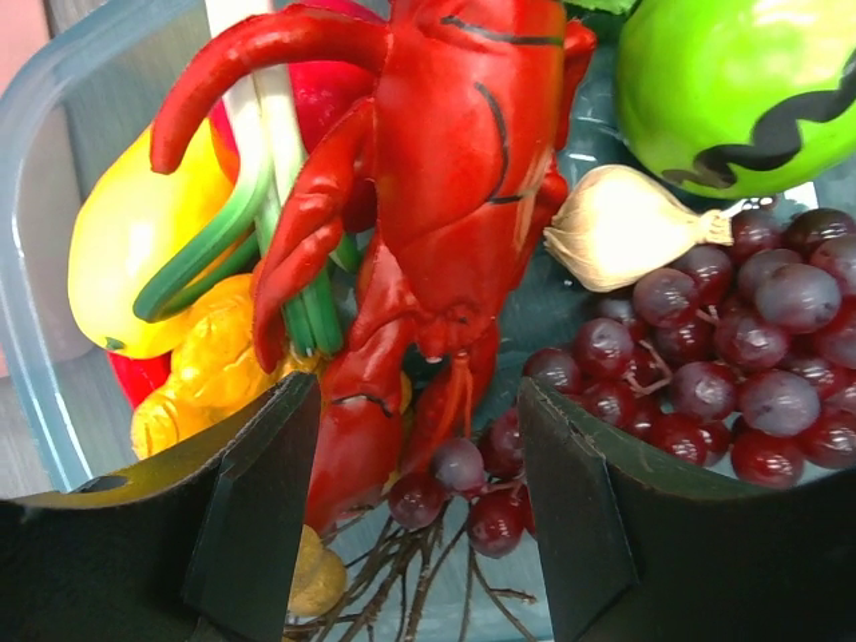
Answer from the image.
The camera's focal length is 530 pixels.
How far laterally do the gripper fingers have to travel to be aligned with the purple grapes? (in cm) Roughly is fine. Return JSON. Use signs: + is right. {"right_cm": 10}
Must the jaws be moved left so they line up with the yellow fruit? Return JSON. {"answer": true}
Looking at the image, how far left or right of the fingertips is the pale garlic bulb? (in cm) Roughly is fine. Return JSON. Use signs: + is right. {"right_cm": 7}
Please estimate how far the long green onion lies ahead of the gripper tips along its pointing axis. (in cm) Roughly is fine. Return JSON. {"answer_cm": 2}
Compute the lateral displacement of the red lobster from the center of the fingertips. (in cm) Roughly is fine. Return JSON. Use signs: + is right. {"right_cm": 1}
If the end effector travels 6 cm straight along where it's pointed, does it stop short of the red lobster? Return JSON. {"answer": false}
